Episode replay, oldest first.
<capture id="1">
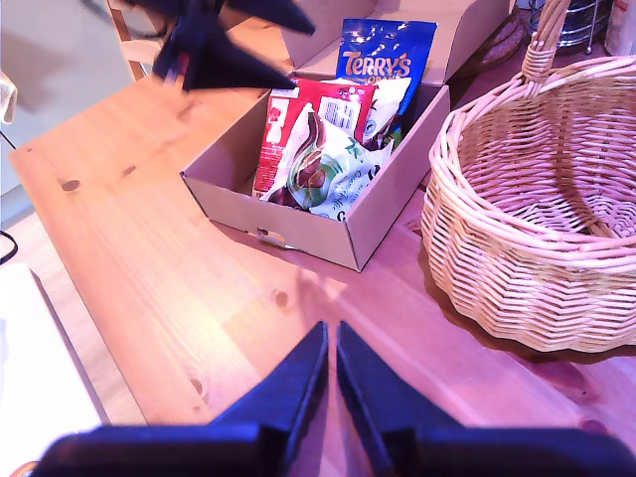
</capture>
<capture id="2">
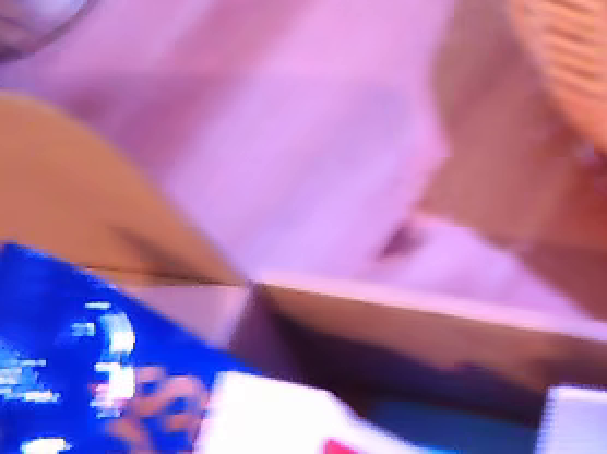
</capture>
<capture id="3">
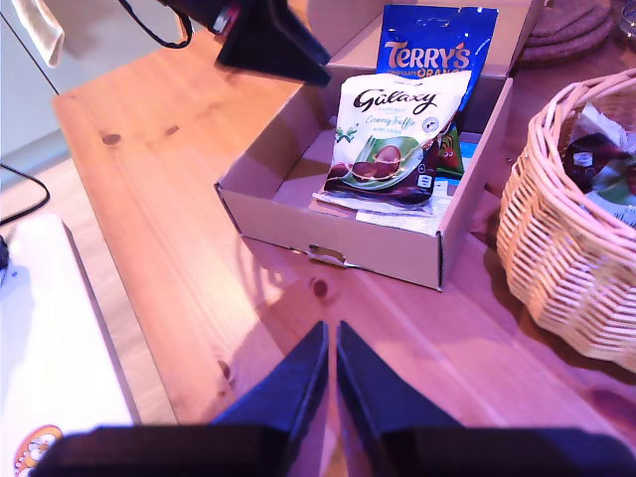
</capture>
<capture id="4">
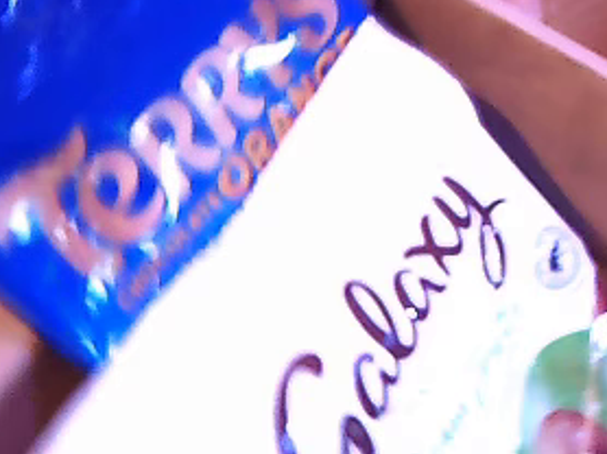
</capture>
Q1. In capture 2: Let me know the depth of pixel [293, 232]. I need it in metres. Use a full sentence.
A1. The distance from the camera to pixel [293, 232] comes out to 0.361 meters.

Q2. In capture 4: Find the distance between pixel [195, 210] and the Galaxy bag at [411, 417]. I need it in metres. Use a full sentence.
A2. The actual distance between pixel [195, 210] and the Galaxy bag at [411, 417] is close to 0.058 meters.

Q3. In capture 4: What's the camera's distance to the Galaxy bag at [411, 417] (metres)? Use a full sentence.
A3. The camera is separated from the Galaxy bag at [411, 417] by 0.188 meters.

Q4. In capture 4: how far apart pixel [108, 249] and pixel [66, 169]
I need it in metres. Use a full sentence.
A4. The 3D distance between pixel [108, 249] and pixel [66, 169] comes to 0.016 meters.

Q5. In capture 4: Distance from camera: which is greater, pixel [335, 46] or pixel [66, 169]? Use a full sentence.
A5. From the camera's viewpoint, the farther of pixel [335, 46] and pixel [66, 169] is pixel [335, 46].

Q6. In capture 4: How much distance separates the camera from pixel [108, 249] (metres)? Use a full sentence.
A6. Pixel [108, 249] lies at roughly 0.189 meters from the camera.

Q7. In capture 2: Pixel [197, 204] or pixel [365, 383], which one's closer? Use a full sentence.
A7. Of pixel [365, 383] and pixel [197, 204], the one in front from the camera's view is pixel [365, 383].

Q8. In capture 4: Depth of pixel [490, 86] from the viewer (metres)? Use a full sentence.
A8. Pixel [490, 86] appears at a camera distance of 0.260 meters.

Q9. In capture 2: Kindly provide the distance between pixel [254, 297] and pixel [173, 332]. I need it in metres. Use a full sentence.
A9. Between pixel [254, 297] and pixel [173, 332], the distance is 0.028 meters.

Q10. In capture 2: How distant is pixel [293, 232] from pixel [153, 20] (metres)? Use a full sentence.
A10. The estimated distance from pixel [293, 232] to pixel [153, 20] is 0.139 meters.

